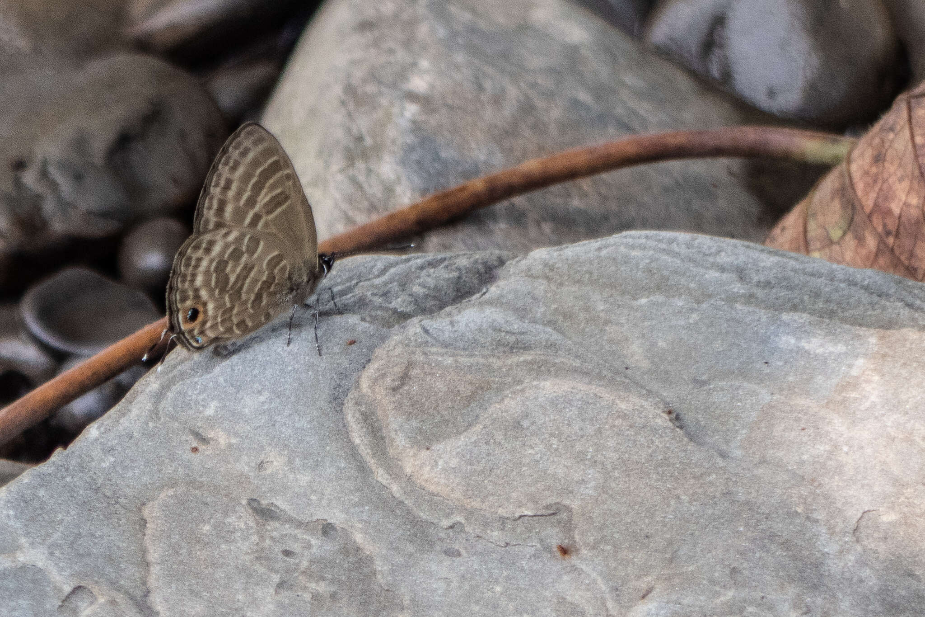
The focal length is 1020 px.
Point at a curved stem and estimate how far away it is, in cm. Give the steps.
Pixel: (595, 164)
Opposite edges: (332, 237), (850, 138)
Span in pixels = √((850 - 332)² + (237 - 138)²) = 527 px
Actual span ≈ 5.9 cm
Distance = focal length × actual span / span in pixels = 1020 × 5.9 / 527 = 11.4 cm
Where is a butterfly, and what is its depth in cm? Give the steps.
Pixel: (244, 244)
Opposite edges: (215, 342), (276, 138)
Span in pixels = √((276 - 215)² + (342 - 138)²) = 213 px
Actual span ≈ 1.7 cm
Distance = focal length × actual span / span in pixels = 1020 × 1.7 / 213 = 8.1 cm
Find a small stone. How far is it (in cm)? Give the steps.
Pixel: (84, 312)
Opposite edges: (21, 310), (160, 313)
Span in pixels = √((160 - 21)² + (313 - 310)²) = 139 px
Actual span ≈ 1.8 cm
Distance = focal length × actual span / span in pixels = 1020 × 1.8 / 139 = 13.2 cm
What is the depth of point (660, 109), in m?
0.137
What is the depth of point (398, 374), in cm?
8.2
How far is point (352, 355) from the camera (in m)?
0.083
